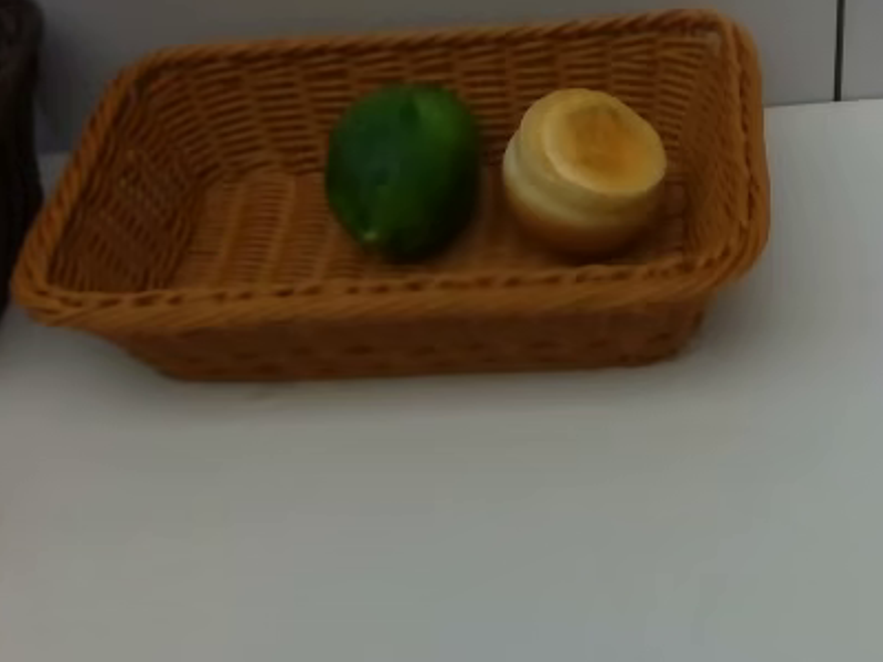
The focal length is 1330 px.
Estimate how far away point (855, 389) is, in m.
0.527
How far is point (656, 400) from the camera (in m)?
0.535
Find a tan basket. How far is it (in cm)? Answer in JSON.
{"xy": [186, 241], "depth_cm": 62.2}
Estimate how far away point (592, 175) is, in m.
0.543
